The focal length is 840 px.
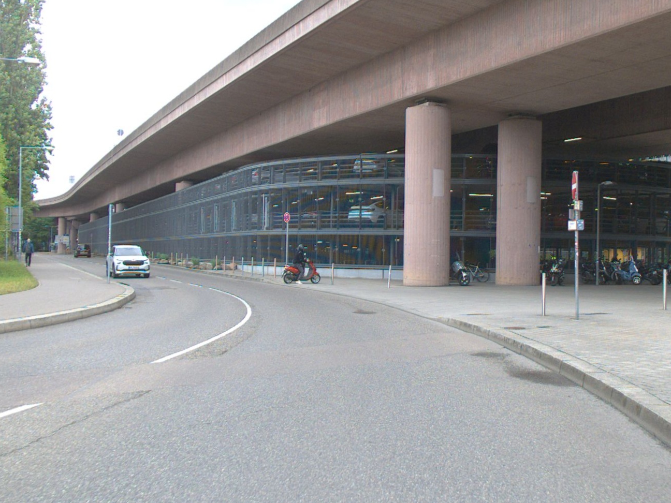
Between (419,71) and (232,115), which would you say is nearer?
(419,71)

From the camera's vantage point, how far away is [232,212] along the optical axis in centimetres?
5687

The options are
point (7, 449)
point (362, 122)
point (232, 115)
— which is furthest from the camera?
point (232, 115)

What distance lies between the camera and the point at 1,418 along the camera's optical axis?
24.2ft

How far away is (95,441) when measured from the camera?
6.53 meters

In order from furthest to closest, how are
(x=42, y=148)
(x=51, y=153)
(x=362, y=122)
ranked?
1. (x=42, y=148)
2. (x=51, y=153)
3. (x=362, y=122)

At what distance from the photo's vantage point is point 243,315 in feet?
68.6

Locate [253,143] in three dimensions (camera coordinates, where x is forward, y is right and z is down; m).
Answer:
(57.14, -5.58, -7.04)

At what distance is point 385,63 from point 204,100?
18.0 metres

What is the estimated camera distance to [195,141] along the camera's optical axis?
69532mm

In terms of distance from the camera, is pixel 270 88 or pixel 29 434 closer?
pixel 29 434

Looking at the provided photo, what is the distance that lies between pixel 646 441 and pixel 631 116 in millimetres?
40930

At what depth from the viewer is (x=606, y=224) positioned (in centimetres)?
4386

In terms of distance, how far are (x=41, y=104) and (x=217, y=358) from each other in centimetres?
7056

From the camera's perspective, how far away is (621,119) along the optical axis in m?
45.2

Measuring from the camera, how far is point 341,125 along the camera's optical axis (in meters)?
44.0

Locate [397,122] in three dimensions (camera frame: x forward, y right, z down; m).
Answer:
(41.93, 3.12, -6.21)

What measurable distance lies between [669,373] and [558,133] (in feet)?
141

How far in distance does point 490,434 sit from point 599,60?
23366 millimetres

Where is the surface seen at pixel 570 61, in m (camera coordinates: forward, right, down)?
(28.16, 8.05, -6.19)

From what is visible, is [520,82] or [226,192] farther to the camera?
[226,192]

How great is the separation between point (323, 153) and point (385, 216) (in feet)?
39.0

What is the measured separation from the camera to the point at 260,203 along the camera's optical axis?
168 feet
